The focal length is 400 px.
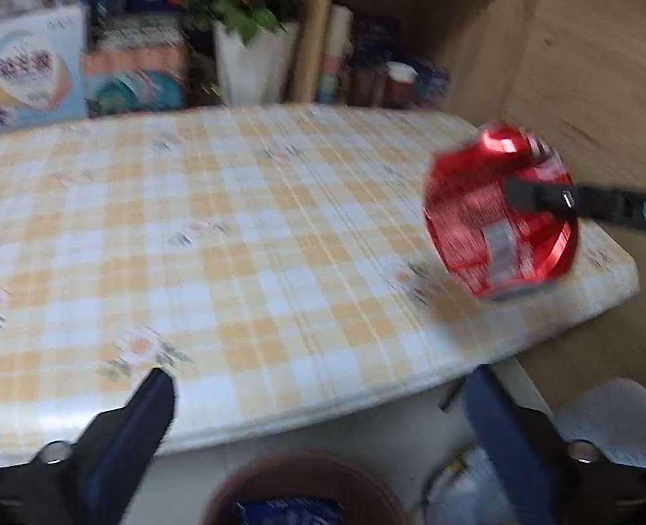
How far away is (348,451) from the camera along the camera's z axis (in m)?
0.762

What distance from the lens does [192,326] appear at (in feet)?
1.099

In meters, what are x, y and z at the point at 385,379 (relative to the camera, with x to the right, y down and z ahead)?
(0.055, 0.102, 0.338)

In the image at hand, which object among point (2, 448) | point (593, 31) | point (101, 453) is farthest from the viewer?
point (593, 31)

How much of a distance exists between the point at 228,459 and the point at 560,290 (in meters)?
0.652

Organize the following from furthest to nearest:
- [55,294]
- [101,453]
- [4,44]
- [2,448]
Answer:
1. [4,44]
2. [55,294]
3. [2,448]
4. [101,453]

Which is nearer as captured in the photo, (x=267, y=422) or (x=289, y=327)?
(x=267, y=422)

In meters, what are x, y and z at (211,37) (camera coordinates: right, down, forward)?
(-0.269, -0.546, 0.843)

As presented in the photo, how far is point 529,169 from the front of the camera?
206 mm

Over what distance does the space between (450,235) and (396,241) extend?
0.231 m

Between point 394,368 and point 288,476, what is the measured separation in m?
0.274

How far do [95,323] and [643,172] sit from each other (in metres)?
0.926

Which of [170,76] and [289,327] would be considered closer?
[289,327]

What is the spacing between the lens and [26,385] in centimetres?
25.1

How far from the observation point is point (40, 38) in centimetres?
54.9

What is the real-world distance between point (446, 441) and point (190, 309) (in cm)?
70.2

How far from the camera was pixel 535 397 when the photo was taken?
925 millimetres

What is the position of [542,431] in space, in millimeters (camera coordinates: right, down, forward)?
(52, 40, 79)

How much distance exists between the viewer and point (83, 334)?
0.302m

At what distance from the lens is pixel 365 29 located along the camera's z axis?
0.964 metres

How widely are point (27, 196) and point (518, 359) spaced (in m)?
1.167

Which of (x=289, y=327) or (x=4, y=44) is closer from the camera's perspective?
(x=289, y=327)

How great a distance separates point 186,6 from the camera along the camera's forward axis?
61.9 cm
